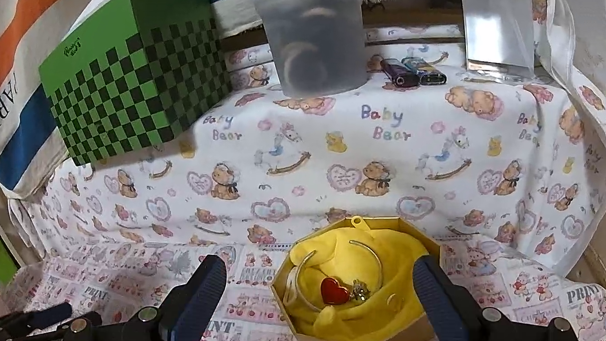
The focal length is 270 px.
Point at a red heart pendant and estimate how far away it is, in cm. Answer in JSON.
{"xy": [336, 294], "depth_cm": 19.5}
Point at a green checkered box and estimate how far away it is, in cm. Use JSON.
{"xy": [136, 74], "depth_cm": 16.1}
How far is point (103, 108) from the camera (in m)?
0.18
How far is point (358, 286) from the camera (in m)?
0.20
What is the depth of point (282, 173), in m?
0.23
